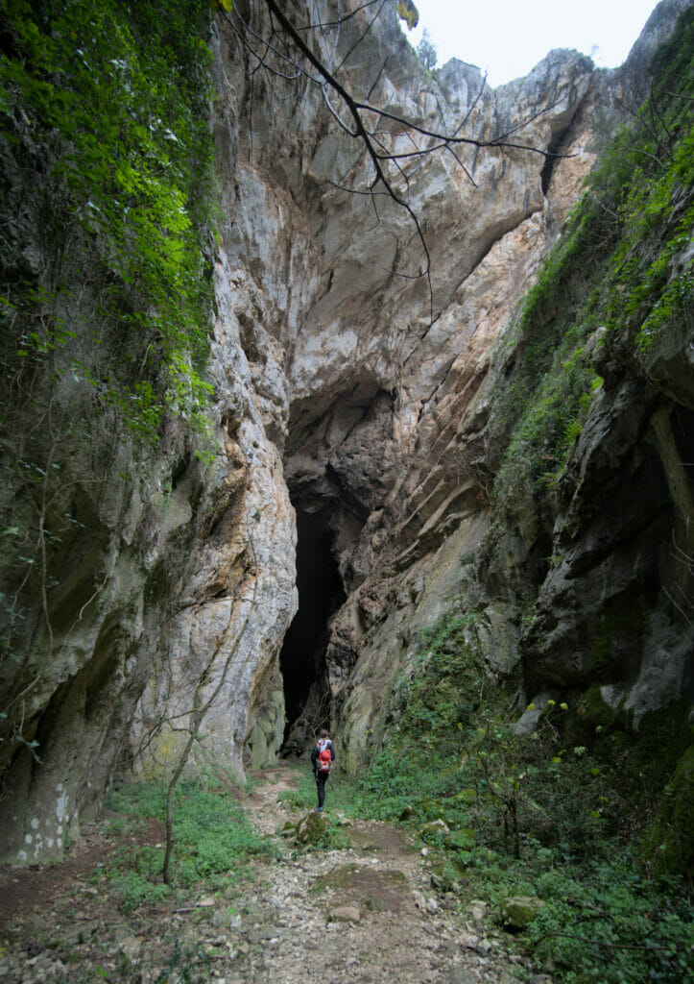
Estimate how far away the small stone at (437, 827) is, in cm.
571.1
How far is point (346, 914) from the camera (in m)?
4.160
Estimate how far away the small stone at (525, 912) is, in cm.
374.8
